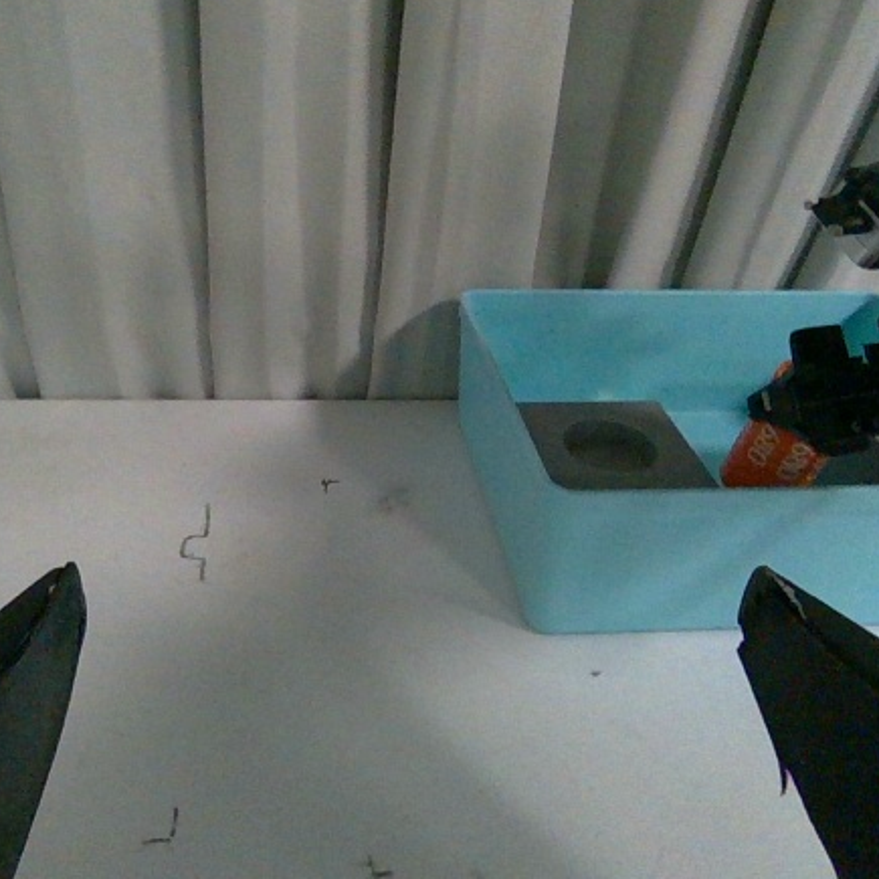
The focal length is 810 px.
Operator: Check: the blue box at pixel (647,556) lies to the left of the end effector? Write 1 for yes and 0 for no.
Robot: 0
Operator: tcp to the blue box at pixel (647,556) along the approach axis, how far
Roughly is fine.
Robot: 23 centimetres
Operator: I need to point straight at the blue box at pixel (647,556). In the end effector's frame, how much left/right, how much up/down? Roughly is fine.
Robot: 15 centimetres right, 19 centimetres down
